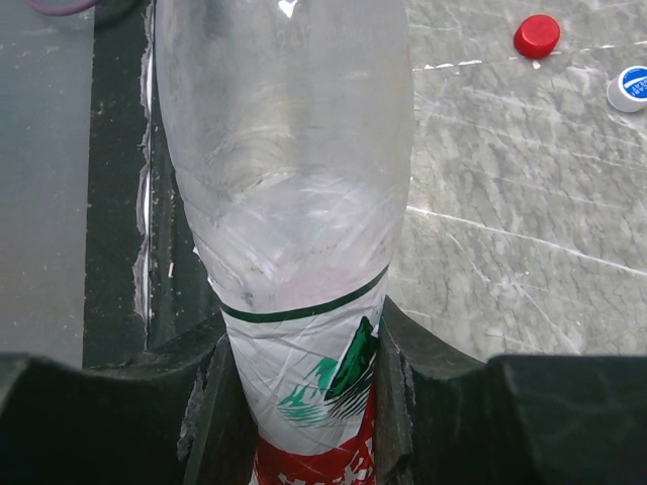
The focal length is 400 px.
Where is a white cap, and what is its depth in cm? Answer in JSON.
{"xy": [628, 90], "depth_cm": 28.7}
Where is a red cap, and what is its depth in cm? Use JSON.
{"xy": [538, 34], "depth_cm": 30.4}
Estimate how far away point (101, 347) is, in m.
0.30
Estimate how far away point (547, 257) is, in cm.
28.6
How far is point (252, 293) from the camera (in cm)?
7.4
